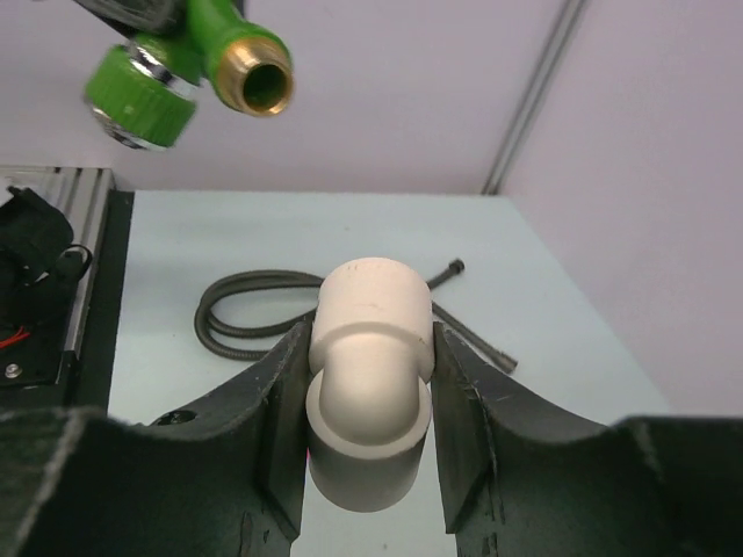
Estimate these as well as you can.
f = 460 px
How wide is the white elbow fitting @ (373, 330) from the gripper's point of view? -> Around 31 millimetres.
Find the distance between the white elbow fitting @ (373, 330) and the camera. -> Around 125 millimetres.
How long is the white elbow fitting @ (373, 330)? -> Around 74 millimetres.
